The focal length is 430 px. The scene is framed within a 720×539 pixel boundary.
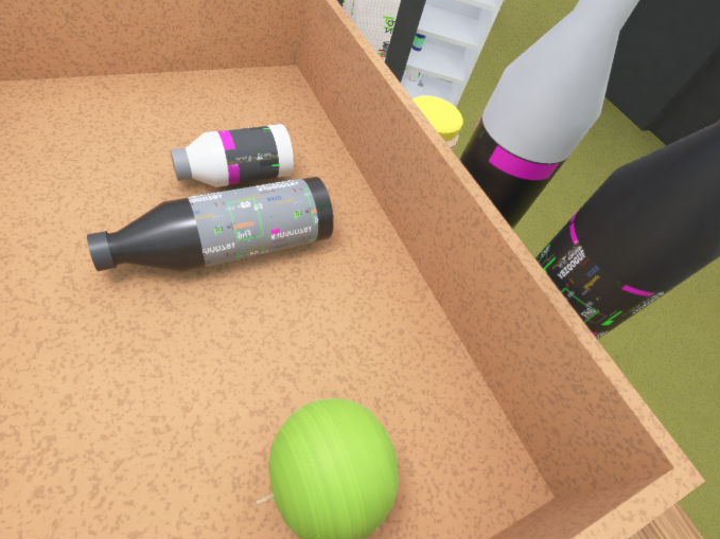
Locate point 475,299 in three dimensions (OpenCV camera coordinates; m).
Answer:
(0.096, 0.024, 0.360)

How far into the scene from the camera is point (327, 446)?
0.792 feet

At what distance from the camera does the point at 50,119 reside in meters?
0.444

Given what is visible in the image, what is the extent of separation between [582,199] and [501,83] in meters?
1.895

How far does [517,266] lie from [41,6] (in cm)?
51.4

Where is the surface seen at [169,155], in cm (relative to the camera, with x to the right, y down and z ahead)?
(-20.0, -12.1, 44.9)

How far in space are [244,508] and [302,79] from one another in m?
0.502

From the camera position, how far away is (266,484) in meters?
0.298

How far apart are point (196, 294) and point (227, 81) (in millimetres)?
314

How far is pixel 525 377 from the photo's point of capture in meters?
0.329

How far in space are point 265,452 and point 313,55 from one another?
457mm

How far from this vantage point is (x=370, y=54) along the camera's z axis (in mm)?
421

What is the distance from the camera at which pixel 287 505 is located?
9.48 inches

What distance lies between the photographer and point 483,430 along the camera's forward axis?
0.351 meters

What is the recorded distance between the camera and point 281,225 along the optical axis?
14.40 inches

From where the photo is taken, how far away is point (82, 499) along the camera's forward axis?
27.3 centimetres

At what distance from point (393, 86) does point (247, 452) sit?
331 millimetres

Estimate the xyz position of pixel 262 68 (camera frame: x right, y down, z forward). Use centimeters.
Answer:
(-13.0, -27.0, 57.0)
